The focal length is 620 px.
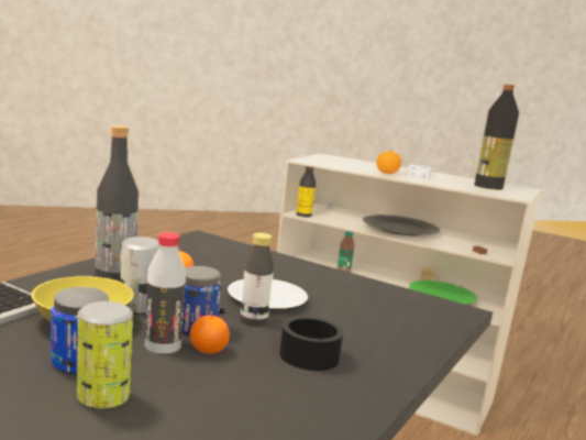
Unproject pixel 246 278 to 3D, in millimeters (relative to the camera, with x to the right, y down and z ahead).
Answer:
(-78, 99, 1041)

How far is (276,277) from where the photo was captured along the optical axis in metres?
1.31

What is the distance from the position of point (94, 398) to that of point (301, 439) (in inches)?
10.22

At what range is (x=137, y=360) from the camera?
886 millimetres

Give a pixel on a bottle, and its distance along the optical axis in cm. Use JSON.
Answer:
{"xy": [165, 297], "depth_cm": 89.6}

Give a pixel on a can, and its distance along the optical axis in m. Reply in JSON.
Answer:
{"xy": [137, 268], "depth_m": 1.020}

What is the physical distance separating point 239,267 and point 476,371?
1.03 m

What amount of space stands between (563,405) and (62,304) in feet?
6.60

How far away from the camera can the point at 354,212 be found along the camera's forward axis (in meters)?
2.32

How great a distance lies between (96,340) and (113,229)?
15.90 inches

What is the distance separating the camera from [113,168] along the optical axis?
3.572ft

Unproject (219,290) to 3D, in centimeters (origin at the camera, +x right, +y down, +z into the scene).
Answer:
(-11.8, 11.4, 99.0)

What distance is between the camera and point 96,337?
0.72 m

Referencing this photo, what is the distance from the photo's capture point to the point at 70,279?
103.3 centimetres

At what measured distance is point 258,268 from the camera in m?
1.03

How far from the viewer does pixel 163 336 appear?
0.91 meters
